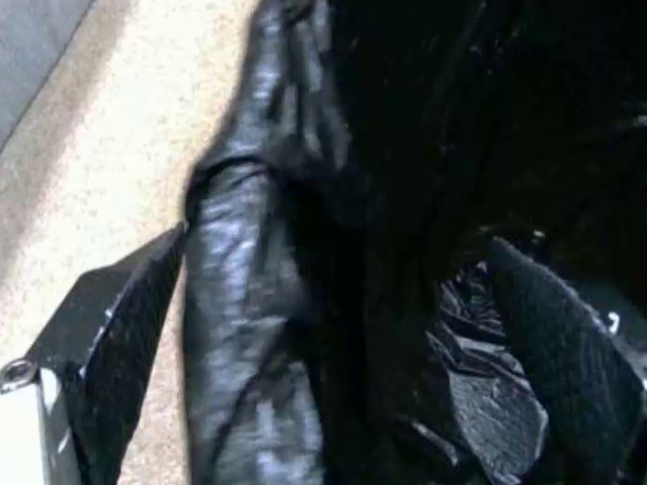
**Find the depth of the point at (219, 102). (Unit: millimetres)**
422 mm

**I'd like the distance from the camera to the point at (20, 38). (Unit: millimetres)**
402 mm

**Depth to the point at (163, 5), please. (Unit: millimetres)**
462 mm

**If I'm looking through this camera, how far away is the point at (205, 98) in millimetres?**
424 mm

